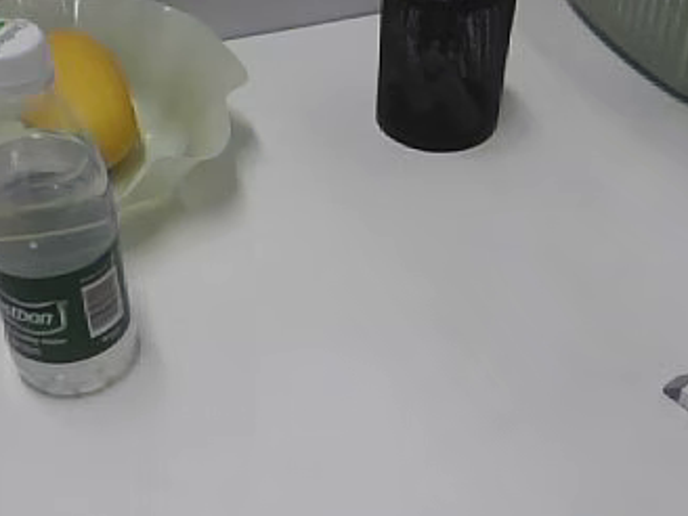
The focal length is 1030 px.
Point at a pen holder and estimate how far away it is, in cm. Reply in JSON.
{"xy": [441, 32], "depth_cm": 58.1}
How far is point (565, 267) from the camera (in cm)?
55.8
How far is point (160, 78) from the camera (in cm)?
63.9
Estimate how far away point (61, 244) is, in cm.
42.3
